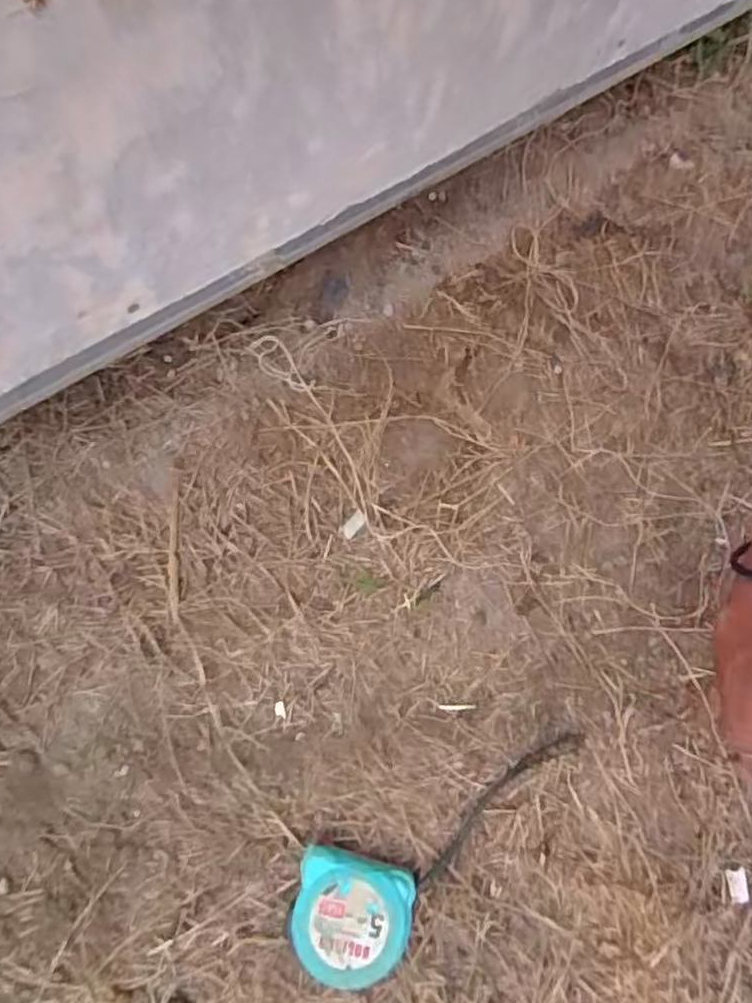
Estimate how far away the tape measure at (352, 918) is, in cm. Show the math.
Edges: (346, 849), (346, 992)
Actual size ≈ 8.1 cm
Apparent size = 992 - 849 = 143 px
Focal length ≈ 720 px
Depth = focal length × actual size / apparent size = 720 × 8.1 / 143 = 40.8 cm
